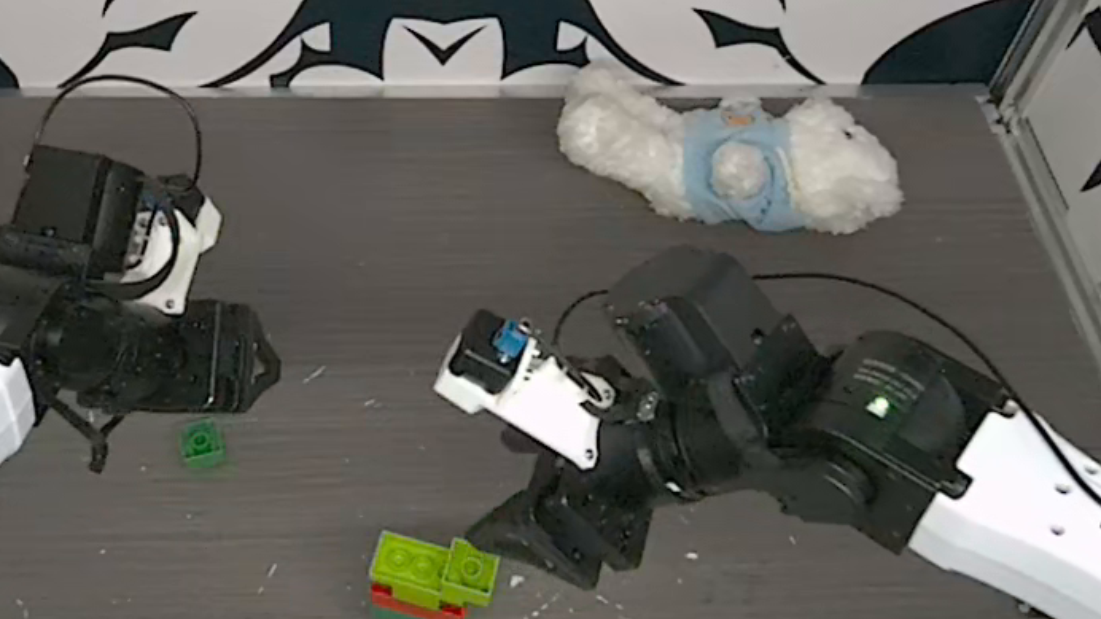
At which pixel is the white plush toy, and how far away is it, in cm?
(735, 163), 101.4 cm
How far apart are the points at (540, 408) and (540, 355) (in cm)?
2.8
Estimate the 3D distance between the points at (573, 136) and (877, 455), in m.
0.592
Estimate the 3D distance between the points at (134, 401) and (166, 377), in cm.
3.4
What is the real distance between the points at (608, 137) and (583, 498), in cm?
48.8
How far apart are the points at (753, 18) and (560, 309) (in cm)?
69.0
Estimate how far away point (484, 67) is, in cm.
124.1
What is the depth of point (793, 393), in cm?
55.6
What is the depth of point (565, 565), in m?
0.635
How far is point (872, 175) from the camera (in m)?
1.051
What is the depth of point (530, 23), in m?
1.219
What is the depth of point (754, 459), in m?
0.534
